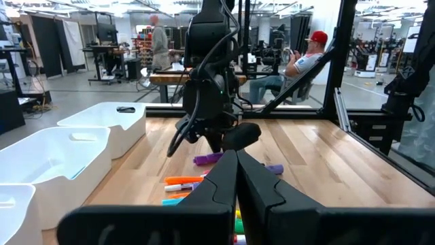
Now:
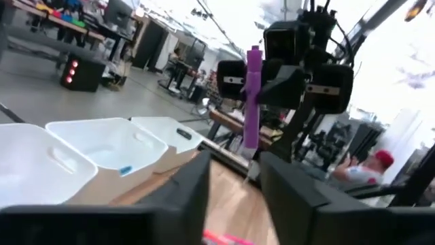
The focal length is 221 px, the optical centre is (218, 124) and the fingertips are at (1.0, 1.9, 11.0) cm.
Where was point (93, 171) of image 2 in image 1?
[32, 191]
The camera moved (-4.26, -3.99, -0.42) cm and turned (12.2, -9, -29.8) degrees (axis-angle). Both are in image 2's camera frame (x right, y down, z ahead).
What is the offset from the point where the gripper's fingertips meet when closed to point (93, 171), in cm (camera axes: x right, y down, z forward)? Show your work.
Same point in image 1: (32, 191)
Lens distortion: small
With the camera's turn undone = (32, 191) rotated by (-12.2, 9, 29.8) degrees = (59, 144)
Disparity in x = 59 − 93 = -34 px
Pixels from centre = 59 − 218 = -159 px
Depth = (focal length × move right − pixels from centre × move ahead) ÷ disparity = (221 × (-4.26) − (-159) × (-0.42)) ÷ (-34) = (-941.46 − 66.78) ÷ (-34) = -1008.24 ÷ (-34) = 29.7 cm
Right of the camera ≈ -17.0 cm
Down from the camera ≈ 6.4 cm
From the fingertips = (right, down, depth) − fingertips = (-17.0, 6.4, 29.7) − (1.0, 1.9, 11.0) = (-18.0, 4.5, 18.7) cm
If I closed now, would that point be between the fingertips? no
